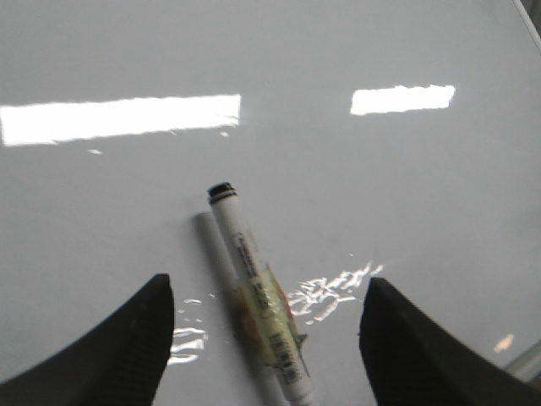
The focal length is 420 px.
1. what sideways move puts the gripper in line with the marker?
2 millimeters to the left
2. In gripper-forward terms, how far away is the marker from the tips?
74 millimeters
